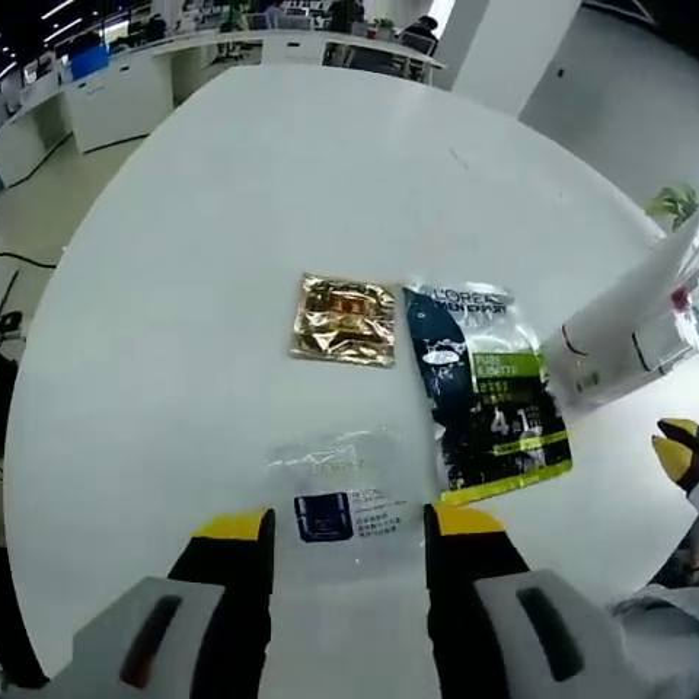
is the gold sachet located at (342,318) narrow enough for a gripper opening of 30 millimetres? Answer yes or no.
No.

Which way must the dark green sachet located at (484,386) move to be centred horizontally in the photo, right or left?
Left.

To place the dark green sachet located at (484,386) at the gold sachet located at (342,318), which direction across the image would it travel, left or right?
Left.

